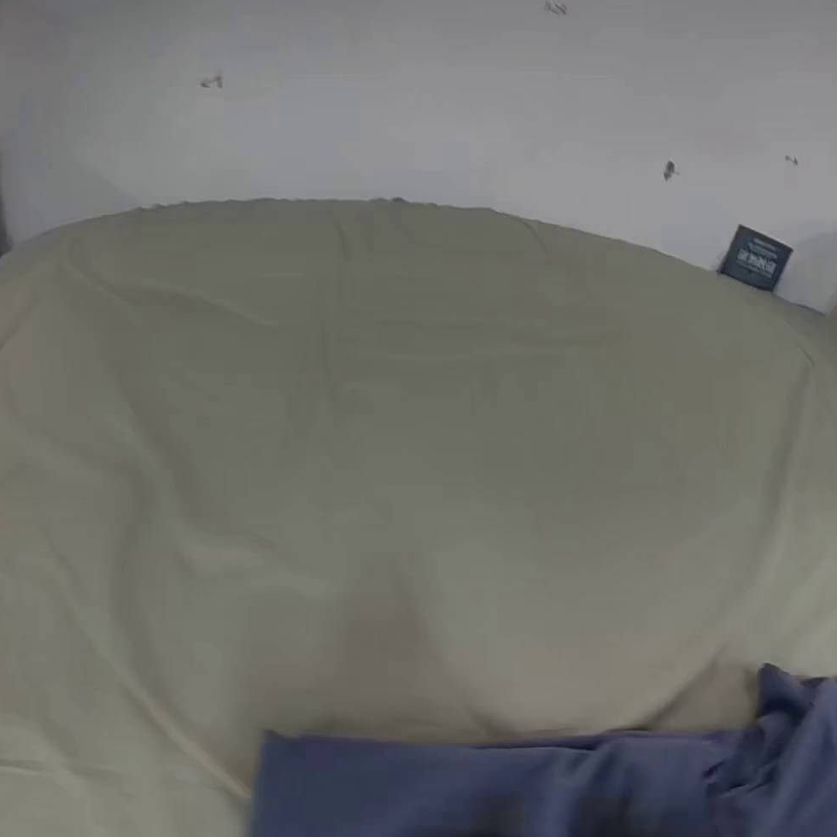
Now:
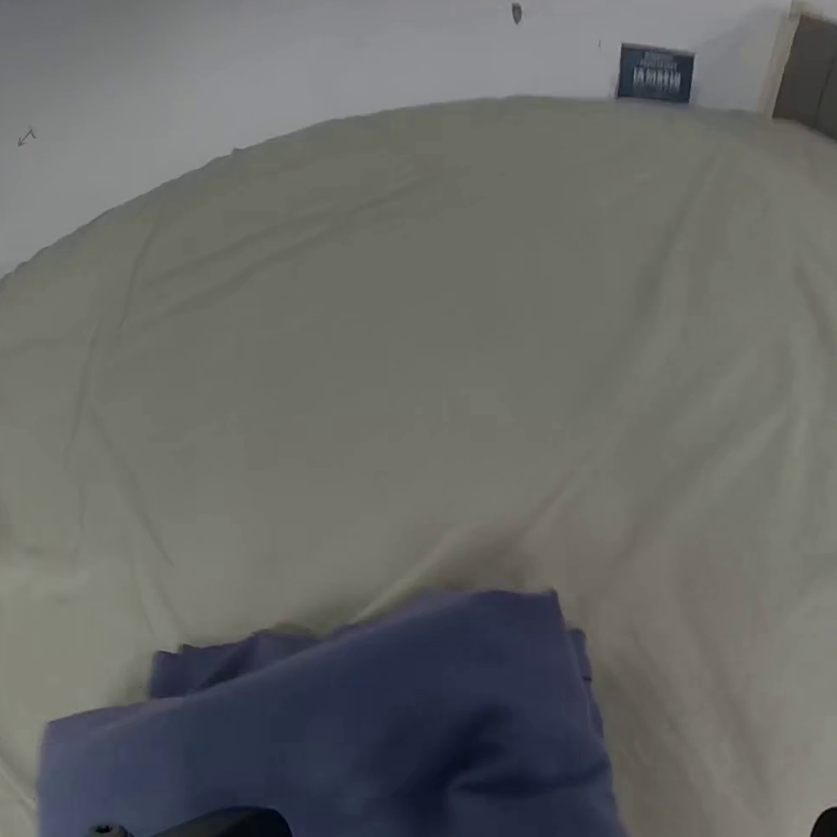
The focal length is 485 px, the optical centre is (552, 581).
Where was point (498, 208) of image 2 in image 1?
[661, 382]
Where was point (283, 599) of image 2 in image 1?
[551, 680]
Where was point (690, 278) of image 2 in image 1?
[798, 491]
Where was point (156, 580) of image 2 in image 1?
[415, 631]
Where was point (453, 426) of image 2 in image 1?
[665, 578]
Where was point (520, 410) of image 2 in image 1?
[706, 577]
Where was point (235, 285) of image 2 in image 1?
[446, 367]
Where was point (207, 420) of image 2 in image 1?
[454, 499]
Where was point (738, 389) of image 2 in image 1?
[828, 590]
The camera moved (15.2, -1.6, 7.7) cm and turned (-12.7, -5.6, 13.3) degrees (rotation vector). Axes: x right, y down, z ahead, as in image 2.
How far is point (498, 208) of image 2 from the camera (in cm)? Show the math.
In image 1: (661, 382)
Lens distortion: too large to triangulate
Estimated depth ≈ 35.9 cm
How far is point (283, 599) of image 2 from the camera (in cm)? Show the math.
In image 1: (551, 680)
Lens distortion: too large to triangulate
Estimated depth ≈ 19.5 cm
